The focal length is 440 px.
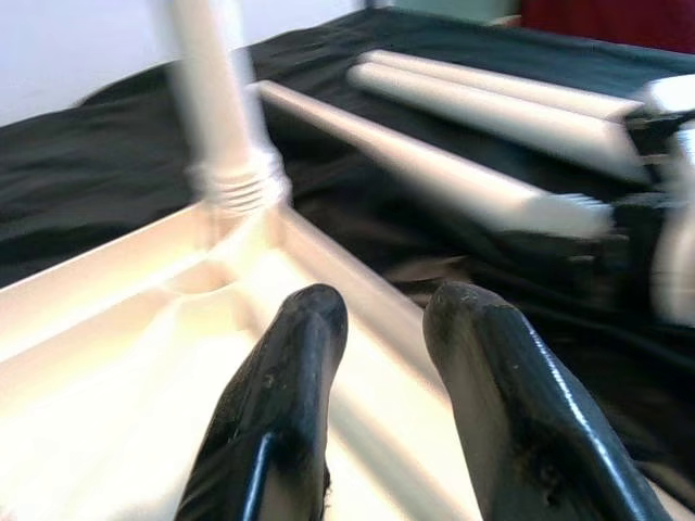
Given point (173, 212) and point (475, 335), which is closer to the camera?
point (475, 335)

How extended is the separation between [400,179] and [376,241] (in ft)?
0.19

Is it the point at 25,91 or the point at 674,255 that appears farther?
the point at 25,91

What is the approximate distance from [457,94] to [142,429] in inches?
14.53

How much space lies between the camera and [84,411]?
0.19 meters

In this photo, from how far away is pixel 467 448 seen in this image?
0.258 ft

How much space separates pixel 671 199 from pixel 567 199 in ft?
0.20

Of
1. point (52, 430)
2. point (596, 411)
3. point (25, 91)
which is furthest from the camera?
point (25, 91)

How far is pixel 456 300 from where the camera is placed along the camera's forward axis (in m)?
0.09

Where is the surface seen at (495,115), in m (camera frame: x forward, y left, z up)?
(0.385, -0.125, 0.128)

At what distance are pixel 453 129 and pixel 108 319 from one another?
1.057 feet

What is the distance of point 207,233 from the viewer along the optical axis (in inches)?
9.88

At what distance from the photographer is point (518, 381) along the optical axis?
0.204 ft

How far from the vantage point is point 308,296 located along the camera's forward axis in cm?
9.0

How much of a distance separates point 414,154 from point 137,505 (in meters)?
0.26

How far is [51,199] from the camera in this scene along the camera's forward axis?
12.65 inches

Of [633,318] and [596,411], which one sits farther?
[633,318]

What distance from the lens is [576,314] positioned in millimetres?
225

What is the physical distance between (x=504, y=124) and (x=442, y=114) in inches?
2.51

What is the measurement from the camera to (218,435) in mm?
61

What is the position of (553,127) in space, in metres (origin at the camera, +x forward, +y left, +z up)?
(0.355, -0.162, 0.108)

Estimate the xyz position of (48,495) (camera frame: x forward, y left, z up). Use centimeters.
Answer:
(16.2, 11.1, -8.6)

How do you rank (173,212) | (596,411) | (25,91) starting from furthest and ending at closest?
(25,91) → (173,212) → (596,411)
